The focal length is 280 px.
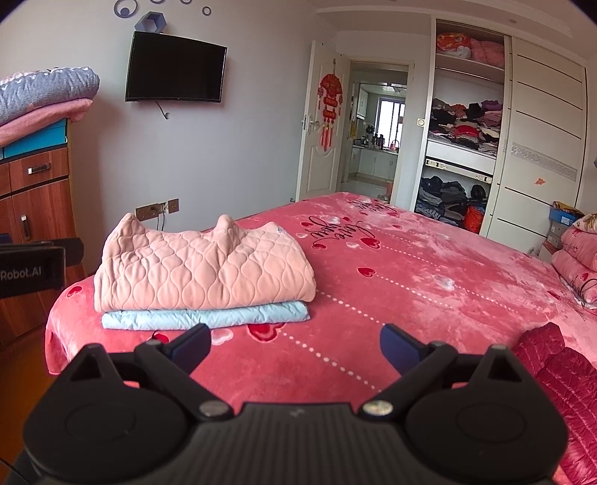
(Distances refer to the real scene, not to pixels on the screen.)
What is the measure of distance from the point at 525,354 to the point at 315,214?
0.939 m

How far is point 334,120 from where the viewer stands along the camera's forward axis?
265.0 centimetres

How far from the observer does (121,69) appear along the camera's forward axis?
3.107 ft

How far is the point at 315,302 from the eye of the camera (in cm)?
59.3

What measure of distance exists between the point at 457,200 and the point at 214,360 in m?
2.454

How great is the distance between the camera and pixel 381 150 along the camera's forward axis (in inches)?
205.54

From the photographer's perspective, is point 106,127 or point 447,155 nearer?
point 106,127

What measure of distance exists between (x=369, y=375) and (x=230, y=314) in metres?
0.261

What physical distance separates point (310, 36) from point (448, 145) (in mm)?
1647

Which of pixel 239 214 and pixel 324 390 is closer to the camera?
pixel 324 390

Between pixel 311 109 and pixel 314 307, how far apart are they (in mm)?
2308

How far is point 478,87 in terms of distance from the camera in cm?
182.9

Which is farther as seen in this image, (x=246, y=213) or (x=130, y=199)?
(x=246, y=213)

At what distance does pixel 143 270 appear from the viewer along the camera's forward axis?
446mm

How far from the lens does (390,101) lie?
4930mm

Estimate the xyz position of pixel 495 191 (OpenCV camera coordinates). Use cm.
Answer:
(165.0, -57.9, 185.2)

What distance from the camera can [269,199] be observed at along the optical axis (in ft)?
7.777

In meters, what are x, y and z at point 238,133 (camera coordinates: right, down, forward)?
(-0.428, -0.916, 1.833)

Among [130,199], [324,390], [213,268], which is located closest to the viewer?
[324,390]

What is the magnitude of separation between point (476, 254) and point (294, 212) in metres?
0.799

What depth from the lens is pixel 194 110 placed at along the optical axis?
57.50 inches

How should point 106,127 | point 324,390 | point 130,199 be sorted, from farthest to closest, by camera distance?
point 130,199, point 106,127, point 324,390

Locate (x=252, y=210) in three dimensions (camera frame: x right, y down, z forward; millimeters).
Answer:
(-371, -412, 2228)
